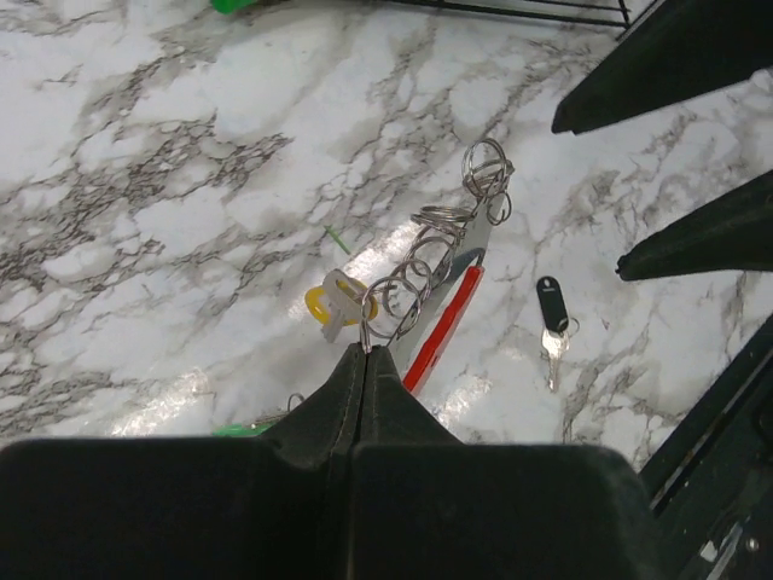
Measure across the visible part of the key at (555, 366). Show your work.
Real span ≈ 4.6 cm
Opposite edges: (555, 334), (555, 390)
Span in the image = 390 − 334 = 56 px
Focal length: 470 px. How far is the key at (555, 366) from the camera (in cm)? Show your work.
Distance from the camera = focal length × real span / span in the image = 470 × 4.6 / 56 = 38.6 cm
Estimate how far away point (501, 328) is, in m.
0.376
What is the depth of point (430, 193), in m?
0.383
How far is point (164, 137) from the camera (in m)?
0.328
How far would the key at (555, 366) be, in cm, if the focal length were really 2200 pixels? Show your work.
Distance from the camera = focal length × real span / span in the image = 2200 × 4.6 / 56 = 180.7 cm
